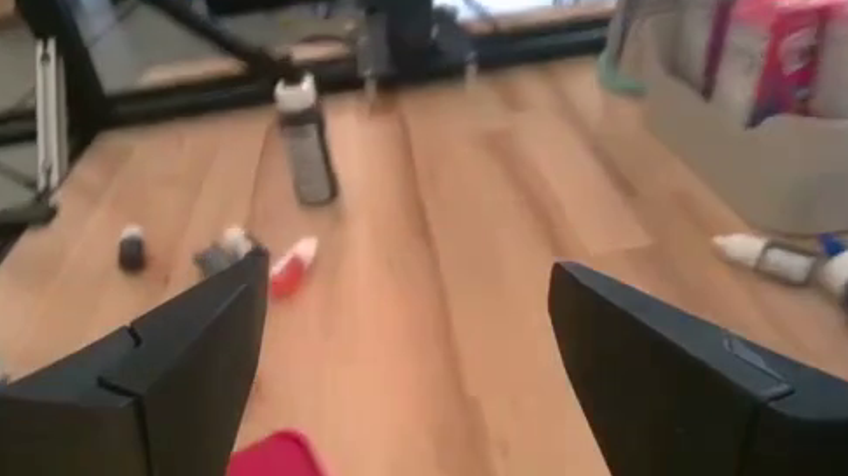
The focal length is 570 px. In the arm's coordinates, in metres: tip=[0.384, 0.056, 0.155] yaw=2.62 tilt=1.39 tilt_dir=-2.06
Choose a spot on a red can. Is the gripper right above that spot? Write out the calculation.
Red can: at (274, 462)
Going straight down, the gripper lands: below the picture
Offset right in the picture ≈ -0.081 m
Offset up in the picture ≈ 0.076 m
Picture right, in the arm's axes = (cos(yaw), sin(yaw)) = (cos(2.62), sin(2.62)) = (-0.867, 0.498)
Picture up, in the arm's axes = (-sin(yaw), cos(yaw)) = (-0.498, -0.867)
Move = offset right × picture right + offset up × picture up = -0.081 × (-0.867, 0.498) + 0.076 × (-0.498, -0.867) = (0.032, -0.106) m
Goal = tip + move = (0.384, 0.056) + (0.032, -0.106) = (0.416, -0.050) m
Length of the move = √(0.032² + (-0.106)²) = 0.111 m
Lined up (within 0.02 m)? 0.111 ≥ 0.02, so no
